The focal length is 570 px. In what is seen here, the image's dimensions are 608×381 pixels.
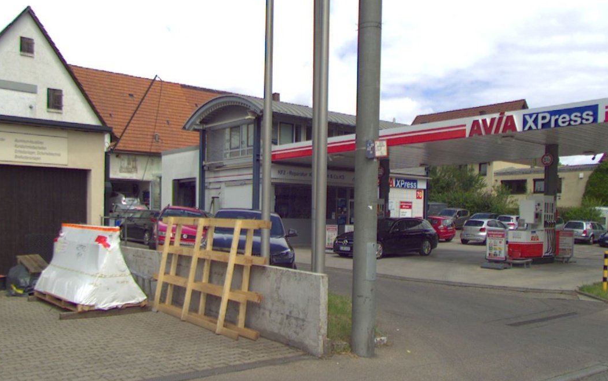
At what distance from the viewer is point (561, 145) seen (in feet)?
67.2

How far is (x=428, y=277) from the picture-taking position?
15206 millimetres

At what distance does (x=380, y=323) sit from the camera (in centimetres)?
775

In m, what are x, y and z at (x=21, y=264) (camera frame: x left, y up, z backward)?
(5.55, -1.38, -10.80)

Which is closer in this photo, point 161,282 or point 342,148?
point 161,282

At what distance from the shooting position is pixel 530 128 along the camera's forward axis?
17.4 m

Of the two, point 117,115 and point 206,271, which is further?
point 117,115

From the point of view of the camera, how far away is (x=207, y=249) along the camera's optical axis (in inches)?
333

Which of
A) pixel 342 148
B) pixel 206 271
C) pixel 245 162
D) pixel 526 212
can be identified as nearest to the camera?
pixel 206 271

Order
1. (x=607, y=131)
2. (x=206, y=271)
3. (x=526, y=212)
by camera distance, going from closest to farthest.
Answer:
1. (x=206, y=271)
2. (x=607, y=131)
3. (x=526, y=212)

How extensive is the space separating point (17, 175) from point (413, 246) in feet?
48.2

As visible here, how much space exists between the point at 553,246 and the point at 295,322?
15350mm

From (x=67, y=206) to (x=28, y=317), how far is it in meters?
4.65

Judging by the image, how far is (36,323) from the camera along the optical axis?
7.73m

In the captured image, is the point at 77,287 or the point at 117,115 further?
the point at 117,115

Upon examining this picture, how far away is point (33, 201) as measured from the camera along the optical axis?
1192 centimetres

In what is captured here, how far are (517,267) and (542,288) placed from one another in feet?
14.5

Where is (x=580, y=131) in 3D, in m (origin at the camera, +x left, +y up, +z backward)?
(-8.19, 1.65, -18.09)

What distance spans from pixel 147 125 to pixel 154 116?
52.7 inches

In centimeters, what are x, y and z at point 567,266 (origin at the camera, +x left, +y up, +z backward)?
(-796, -224, -1811)

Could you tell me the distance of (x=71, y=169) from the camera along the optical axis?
12555mm

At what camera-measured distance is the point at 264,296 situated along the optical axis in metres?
7.47

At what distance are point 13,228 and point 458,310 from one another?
9.04 metres
